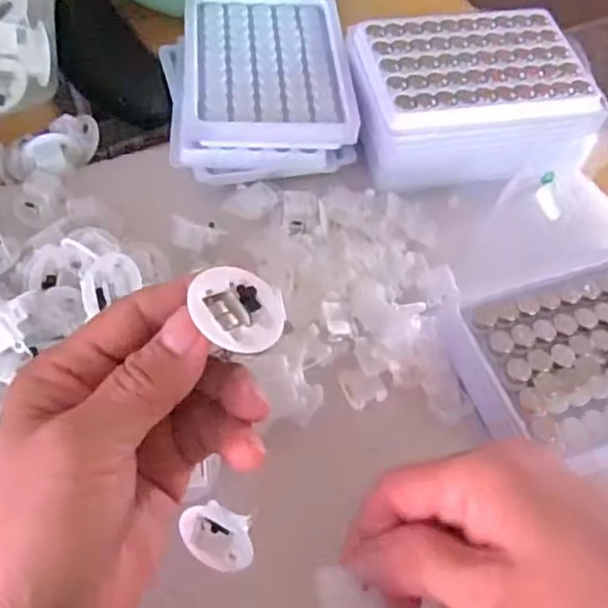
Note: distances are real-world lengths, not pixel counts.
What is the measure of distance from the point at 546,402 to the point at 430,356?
60 mm

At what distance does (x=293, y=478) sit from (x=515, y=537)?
123 millimetres

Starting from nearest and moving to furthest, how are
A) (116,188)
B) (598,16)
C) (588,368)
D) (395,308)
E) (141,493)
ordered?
(141,493)
(588,368)
(395,308)
(116,188)
(598,16)

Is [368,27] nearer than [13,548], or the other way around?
[13,548]

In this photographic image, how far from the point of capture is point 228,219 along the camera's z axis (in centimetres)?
37.6

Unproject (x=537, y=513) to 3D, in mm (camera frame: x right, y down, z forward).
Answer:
(70, 63, 200)

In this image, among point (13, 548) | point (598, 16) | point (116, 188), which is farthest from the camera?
point (598, 16)

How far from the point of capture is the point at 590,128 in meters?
0.378

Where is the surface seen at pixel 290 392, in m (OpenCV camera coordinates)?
(-0.006, 0.042, 0.312)

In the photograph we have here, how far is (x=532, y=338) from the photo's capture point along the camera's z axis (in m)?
0.307

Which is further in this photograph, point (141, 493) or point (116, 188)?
point (116, 188)

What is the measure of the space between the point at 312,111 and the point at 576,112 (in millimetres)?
146

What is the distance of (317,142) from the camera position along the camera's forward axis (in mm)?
380

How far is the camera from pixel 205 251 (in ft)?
1.168

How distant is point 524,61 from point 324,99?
0.382ft

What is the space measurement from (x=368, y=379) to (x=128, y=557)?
0.494 ft

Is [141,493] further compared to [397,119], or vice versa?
[397,119]

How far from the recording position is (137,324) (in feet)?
0.735

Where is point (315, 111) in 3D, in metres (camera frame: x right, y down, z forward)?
(0.006, -0.109, 0.378)

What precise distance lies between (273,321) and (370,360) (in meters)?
0.120

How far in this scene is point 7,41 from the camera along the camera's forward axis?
1.106 feet

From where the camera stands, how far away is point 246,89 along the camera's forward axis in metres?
0.382

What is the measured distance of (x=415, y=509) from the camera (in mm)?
229
